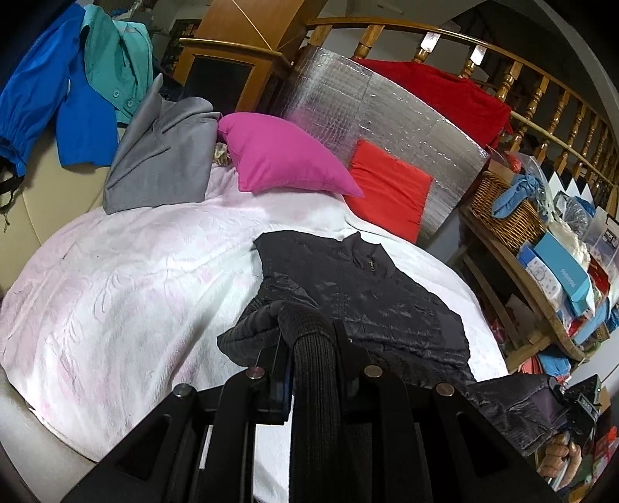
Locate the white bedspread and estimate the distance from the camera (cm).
(128, 294), 27.7 centimetres
